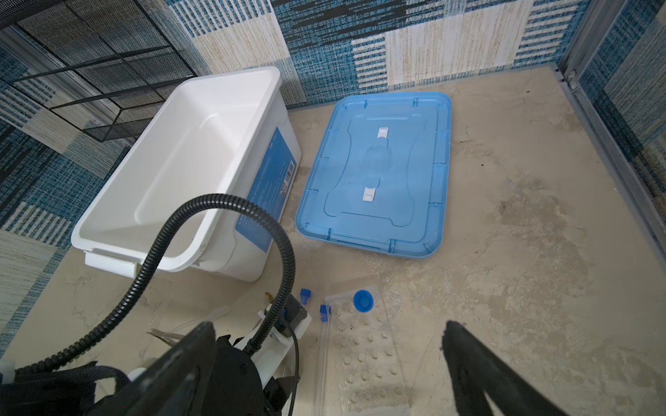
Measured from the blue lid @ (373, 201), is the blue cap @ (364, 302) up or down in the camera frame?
down

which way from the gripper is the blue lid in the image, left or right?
right

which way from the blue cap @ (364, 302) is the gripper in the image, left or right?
left

